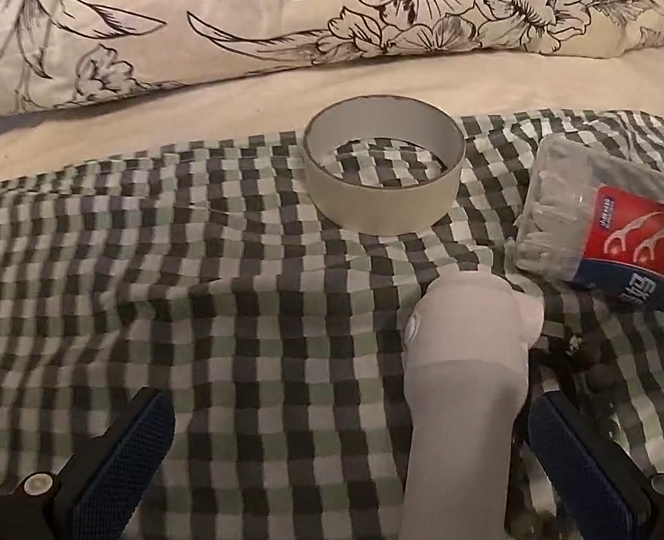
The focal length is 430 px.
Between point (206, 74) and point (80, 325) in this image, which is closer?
point (80, 325)

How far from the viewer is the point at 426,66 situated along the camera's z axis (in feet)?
1.022

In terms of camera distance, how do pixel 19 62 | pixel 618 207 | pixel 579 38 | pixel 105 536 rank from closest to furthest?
pixel 105 536 < pixel 618 207 < pixel 19 62 < pixel 579 38

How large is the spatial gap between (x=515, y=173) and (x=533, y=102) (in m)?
0.100

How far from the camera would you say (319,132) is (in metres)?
0.223

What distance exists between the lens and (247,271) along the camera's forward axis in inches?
7.47

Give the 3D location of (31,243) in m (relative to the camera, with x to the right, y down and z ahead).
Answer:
(-0.171, -0.015, 0.203)

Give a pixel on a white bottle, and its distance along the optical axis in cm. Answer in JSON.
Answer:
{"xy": [466, 421], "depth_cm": 12.1}

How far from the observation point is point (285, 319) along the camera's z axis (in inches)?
6.85

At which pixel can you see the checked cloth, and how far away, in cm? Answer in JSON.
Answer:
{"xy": [241, 351], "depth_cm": 16.7}

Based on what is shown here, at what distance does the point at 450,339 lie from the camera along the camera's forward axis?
0.431 feet

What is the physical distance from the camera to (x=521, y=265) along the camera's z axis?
0.179 meters

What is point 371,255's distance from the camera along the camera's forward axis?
0.188 m

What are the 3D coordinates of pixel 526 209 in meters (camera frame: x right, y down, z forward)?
(0.082, -0.026, 0.169)

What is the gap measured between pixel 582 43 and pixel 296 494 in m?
0.429

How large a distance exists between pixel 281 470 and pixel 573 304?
0.141 meters

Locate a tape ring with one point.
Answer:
(385,172)

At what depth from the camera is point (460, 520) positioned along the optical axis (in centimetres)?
10.8

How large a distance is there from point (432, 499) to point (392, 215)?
0.410 ft

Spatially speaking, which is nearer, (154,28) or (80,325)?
(80,325)
